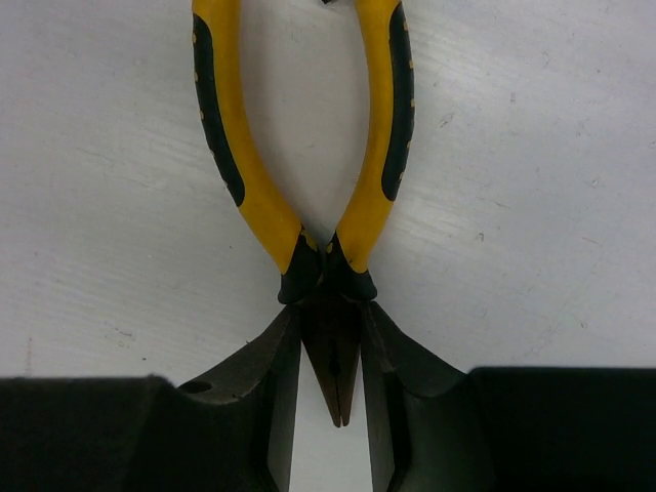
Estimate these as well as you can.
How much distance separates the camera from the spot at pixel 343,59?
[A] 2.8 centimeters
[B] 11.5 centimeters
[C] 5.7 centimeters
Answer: B
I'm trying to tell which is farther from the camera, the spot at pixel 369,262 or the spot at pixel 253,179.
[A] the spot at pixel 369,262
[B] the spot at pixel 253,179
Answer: A
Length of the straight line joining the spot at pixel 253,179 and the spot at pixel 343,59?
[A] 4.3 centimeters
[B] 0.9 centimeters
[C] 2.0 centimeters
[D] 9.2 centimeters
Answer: A
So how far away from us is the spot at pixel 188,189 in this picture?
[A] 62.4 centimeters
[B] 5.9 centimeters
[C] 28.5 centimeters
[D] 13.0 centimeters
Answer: D
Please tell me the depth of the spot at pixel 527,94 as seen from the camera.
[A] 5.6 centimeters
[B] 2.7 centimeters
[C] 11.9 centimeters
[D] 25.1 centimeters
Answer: C
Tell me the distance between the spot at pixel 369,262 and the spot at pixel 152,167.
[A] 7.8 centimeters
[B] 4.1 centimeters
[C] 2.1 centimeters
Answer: A
